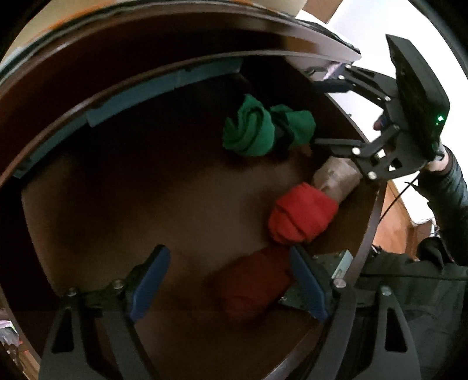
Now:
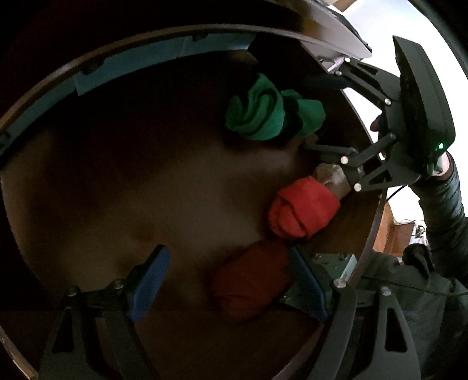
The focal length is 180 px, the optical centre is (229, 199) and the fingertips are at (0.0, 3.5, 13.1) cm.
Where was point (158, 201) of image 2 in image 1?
[165, 215]
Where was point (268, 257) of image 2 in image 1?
[266, 260]
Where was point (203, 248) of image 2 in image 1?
[207, 255]
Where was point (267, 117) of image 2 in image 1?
[257, 133]
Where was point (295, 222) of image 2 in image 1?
[293, 228]
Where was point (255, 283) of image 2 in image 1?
[253, 284]
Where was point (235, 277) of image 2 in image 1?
[235, 278]
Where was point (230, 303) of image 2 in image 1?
[231, 303]
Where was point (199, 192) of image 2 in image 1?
[200, 206]
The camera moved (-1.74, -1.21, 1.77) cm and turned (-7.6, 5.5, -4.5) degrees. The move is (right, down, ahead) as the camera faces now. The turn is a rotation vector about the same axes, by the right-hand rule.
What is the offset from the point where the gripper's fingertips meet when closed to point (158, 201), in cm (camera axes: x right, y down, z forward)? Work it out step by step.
Same point in image 1: (165, 215)
Lens distortion: small
With the camera's turn undone = (165, 215) rotated by (7.6, -5.5, 4.5) degrees = (145, 185)
Parallax in y = 185 - 201 = -16 px
Pixels from centre = 185 - 199 = -14 px
Depth = (focal length * move down - pixels from centre * move ahead) / parallax = (180 * (-1.21) - (-14) * 1.77) / (-16) = (-217.8 - (-24.78)) / (-16) = -193.02 / (-16) = 12.1 cm
Right of the camera: about -5.0 cm
Down from the camera: about 0.1 cm
Offset = (right, down, depth) - fingertips = (-5.0, 0.1, 12.1) - (0.0, 3.5, 13.1) = (-5.0, -3.4, -1.0) cm
Between the fingers? no
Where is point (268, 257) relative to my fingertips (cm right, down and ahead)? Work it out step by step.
Same point in image 1: (266, 260)
Lens distortion: small
With the camera's turn undone = (266, 260) rotated by (7.6, -5.5, 4.5) degrees = (244, 236)
Parallax in x = 244 - 268 = -24 px
Pixels from centre = 244 - 229 = 15 px
Depth = (focal length * move right - pixels from centre * move ahead) / parallax = (180 * (-1.74) - 15 * 1.77) / (-24) = (-313.2 - 26.55) / (-24) = -339.75 / (-24) = 14.2 cm
Right of the camera: about 3.2 cm
Down from the camera: about 4.8 cm
Offset = (right, down, depth) - fingertips = (3.2, 4.8, 14.2) - (0.0, 3.5, 13.1) = (3.2, 1.3, 1.1) cm
Between the fingers? maybe
